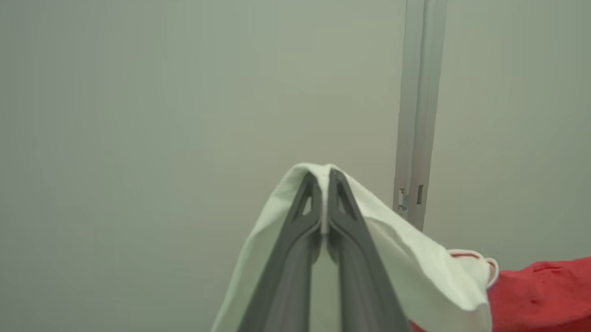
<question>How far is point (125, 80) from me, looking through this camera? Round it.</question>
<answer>13 inches</answer>
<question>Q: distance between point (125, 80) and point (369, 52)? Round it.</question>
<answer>12 inches</answer>
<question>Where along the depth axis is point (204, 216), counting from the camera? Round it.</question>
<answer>15 inches</answer>
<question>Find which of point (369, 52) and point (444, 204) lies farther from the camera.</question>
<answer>point (444, 204)</answer>
